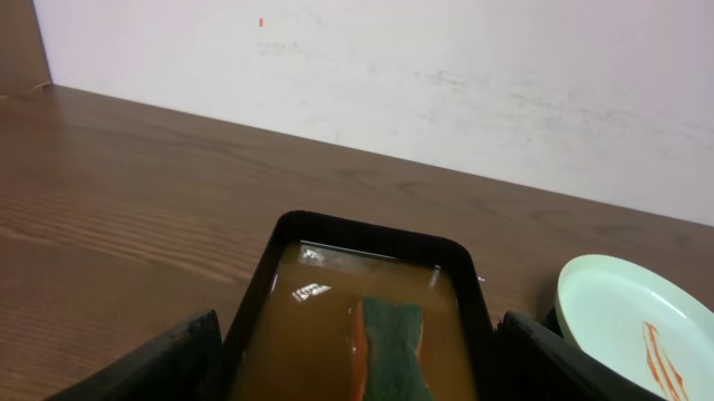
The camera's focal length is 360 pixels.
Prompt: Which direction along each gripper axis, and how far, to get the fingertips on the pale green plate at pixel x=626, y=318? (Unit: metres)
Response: right 0.257, then down 0.180, then forward 0.191

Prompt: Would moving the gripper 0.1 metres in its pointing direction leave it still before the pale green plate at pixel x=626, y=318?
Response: yep

